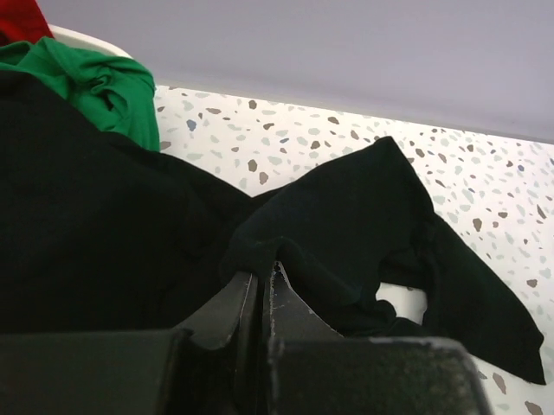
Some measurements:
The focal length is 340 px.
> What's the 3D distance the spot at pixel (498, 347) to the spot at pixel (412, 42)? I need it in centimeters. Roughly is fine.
42 centimeters.
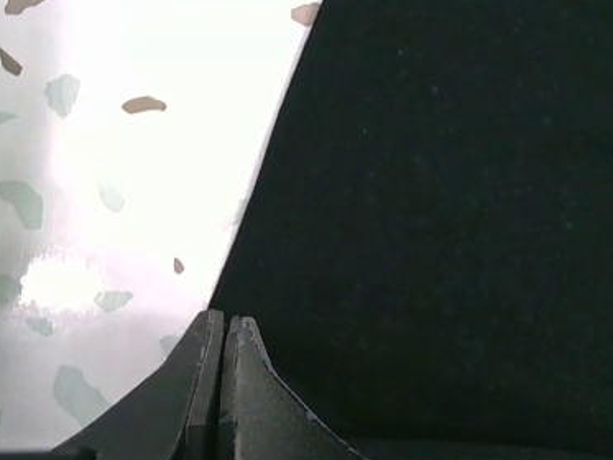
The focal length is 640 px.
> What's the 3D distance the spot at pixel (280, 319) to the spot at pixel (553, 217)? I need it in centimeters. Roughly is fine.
10 centimeters.
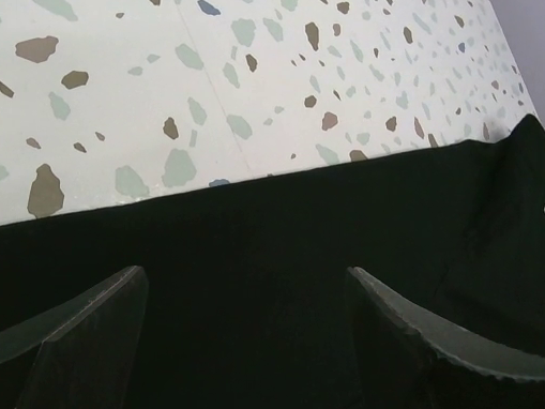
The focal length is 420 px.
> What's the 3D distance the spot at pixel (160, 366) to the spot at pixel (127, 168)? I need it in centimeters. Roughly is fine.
10 centimeters.
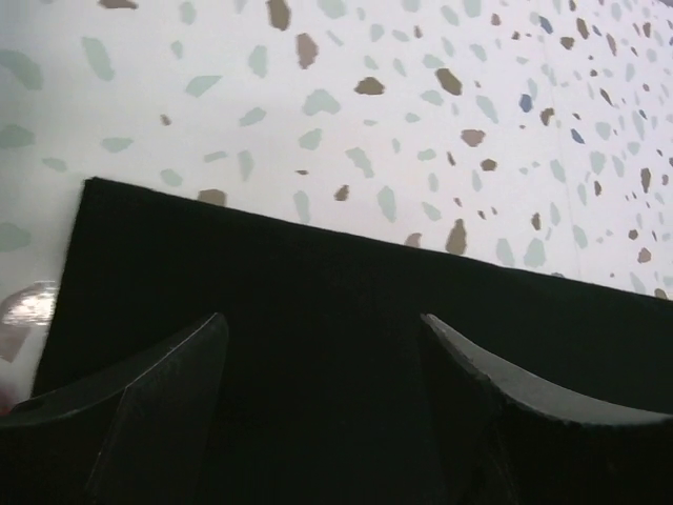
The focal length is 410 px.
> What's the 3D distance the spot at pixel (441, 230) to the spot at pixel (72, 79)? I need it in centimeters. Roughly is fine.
19 centimeters.
